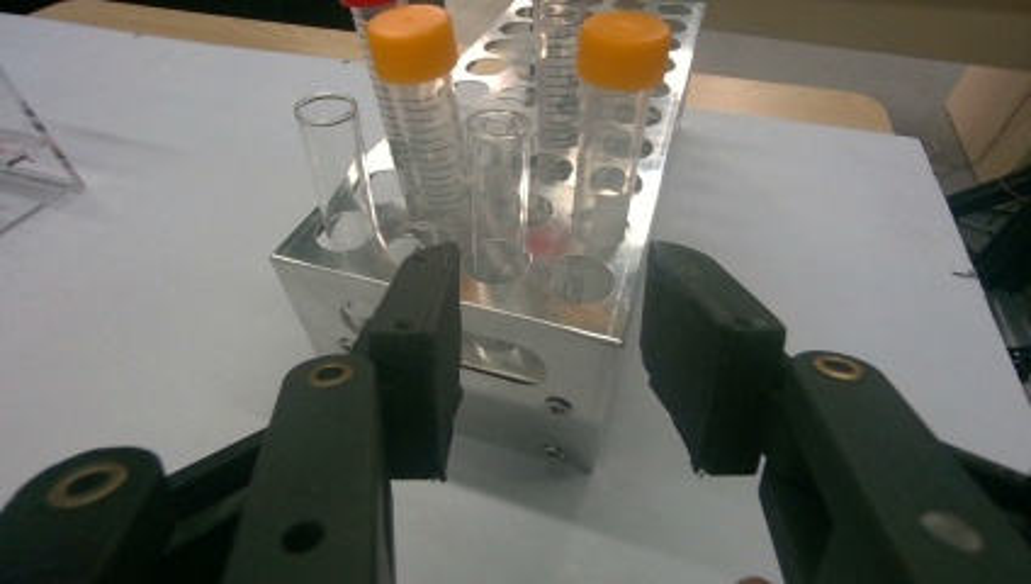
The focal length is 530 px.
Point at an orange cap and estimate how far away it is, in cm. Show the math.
Position in the image: (623, 35)
Edge pixels: (579, 46), (666, 54)
Size in pixels = sqrt((666 - 579)^2 + (54 - 46)^2) = 87 px
True size: about 2.0 cm
Depth = focal length * true size / size in pixels = 530 * 2.0 / 87 = 12.2 cm
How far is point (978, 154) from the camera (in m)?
1.48
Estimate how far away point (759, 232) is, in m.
0.27
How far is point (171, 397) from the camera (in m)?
0.20
